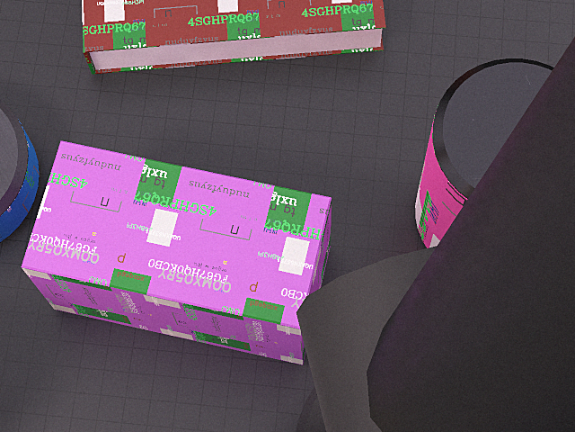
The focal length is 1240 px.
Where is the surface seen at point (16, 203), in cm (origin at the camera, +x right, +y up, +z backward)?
(-13.6, 0.6, -61.9)

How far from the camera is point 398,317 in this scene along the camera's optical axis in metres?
0.378

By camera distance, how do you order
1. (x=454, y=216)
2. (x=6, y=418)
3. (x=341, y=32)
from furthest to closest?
(x=341, y=32), (x=6, y=418), (x=454, y=216)

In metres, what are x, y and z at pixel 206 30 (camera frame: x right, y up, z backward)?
(-0.042, 0.097, -0.646)

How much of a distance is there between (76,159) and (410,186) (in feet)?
0.580

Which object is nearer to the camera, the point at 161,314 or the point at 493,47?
the point at 161,314

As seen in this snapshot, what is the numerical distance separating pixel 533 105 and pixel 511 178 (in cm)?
1.6

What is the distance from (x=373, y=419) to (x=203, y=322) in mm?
175

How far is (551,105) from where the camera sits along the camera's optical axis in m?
0.230

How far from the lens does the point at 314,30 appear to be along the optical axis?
2.115ft

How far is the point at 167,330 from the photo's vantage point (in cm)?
61.1

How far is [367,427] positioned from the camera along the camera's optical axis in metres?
0.419

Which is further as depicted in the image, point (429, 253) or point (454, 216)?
point (454, 216)

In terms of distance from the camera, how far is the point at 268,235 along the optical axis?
1.829 ft

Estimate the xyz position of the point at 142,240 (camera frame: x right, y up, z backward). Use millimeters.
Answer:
(-65, -11, -558)

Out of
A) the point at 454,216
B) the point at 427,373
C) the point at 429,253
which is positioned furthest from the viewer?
the point at 454,216

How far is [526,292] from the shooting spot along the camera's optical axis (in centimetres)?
26.2

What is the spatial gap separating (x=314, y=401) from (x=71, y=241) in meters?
0.133

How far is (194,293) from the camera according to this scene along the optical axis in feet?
1.802

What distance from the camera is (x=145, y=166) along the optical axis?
0.570 m

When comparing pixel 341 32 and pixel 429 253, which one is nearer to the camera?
pixel 429 253

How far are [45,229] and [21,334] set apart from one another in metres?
0.085

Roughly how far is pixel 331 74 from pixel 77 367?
0.204 m
